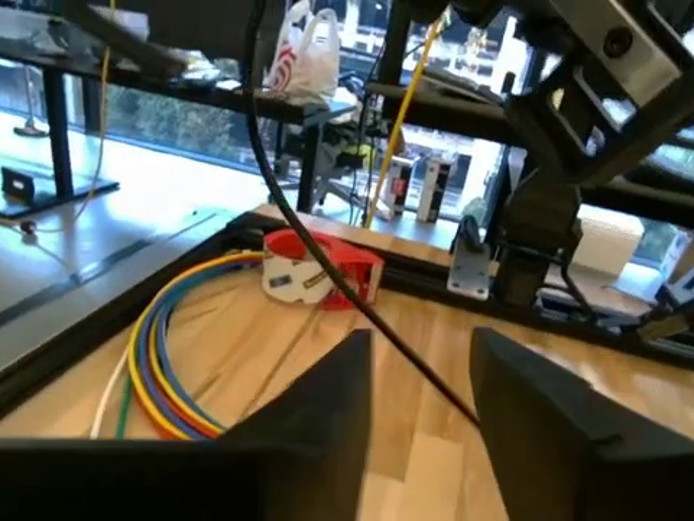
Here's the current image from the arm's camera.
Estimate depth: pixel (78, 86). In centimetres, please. Around 330.0 centimetres
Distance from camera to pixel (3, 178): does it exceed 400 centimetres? No
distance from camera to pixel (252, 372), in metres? Around 0.403 metres
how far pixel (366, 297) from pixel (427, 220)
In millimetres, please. Around 2913 millimetres
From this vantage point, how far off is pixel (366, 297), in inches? Around 21.0 inches
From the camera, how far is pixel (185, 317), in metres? Around 0.460 metres
